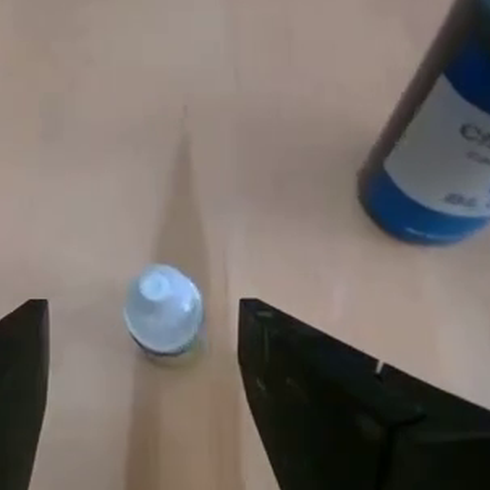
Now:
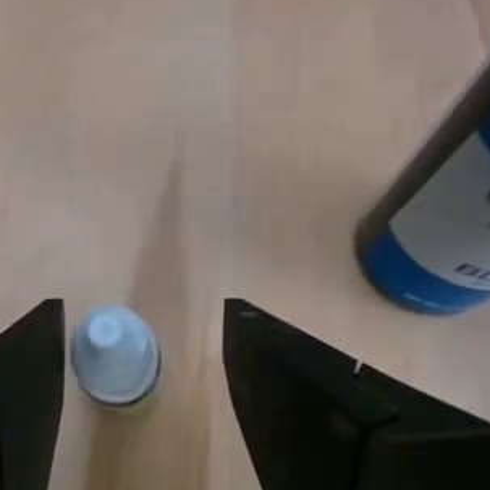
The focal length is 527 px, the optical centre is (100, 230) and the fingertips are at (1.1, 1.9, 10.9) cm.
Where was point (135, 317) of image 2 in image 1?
[178, 273]
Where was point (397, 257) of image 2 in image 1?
[395, 196]
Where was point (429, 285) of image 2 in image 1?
[427, 218]
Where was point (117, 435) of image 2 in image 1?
[164, 384]
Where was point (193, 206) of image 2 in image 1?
[203, 172]
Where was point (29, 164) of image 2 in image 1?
[47, 152]
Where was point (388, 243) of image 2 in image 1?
[386, 184]
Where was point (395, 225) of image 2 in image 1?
[388, 167]
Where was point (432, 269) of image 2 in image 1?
[427, 203]
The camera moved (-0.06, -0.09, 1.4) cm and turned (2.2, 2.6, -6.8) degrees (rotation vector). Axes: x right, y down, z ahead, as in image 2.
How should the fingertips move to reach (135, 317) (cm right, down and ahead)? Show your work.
Same point in image 1: (178, 273)
Lens distortion: small
With the camera's turn undone = (178, 273) rotated by (-2.2, -2.6, 6.8) degrees = (147, 301)
Parallax in y = 301 - 317 = -16 px
Pixels from centre = 301 - 230 = 71 px
Depth = (focal length * move down - pixels from centre * move ahead) / parallax = (527 * (-0.09) - 71 * 1.4) / (-16) = (-47.43 - 99.4) / (-16) = -146.83 / (-16) = 9.2 cm
Right of the camera = (x - centre x) * depth / focal length = (135 - 100) * 9.2 / 527 = 0.6 cm
Down from the camera = (y - centre y) * depth / focal length = (317 - 230) * 9.2 / 527 = 1.5 cm
Offset = (right, down, depth) - fingertips = (0.6, 1.5, 9.2) - (1.1, 1.9, 10.9) = (-0.5, -0.4, -1.7) cm
Would closing now pinch that exact spot? yes
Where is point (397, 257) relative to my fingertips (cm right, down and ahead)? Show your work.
Same point in image 1: (395, 196)
Lens distortion: small
With the camera's turn undone = (395, 196) rotated by (-2.2, -2.6, 6.8) degrees = (365, 250)
Parallax in x = 365 - 397 = -32 px
Pixels from centre = 365 - 100 = 265 px
Depth = (focal length * move right - pixels from centre * move ahead) / parallax = (527 * (-0.06) - 265 * 1.4) / (-32) = (-31.62 - 371) / (-32) = -402.62 / (-32) = 12.6 cm
Right of the camera = (x - centre x) * depth / focal length = (397 - 100) * 12.6 / 527 = 7.1 cm
Down from the camera = (y - centre y) * depth / focal length = (257 - 230) * 12.6 / 527 = 0.6 cm
Offset = (right, down, depth) - fingertips = (7.1, 0.6, 12.6) - (1.1, 1.9, 10.9) = (6.0, -1.3, 1.7) cm
Would closing now pinch that exact spot? no
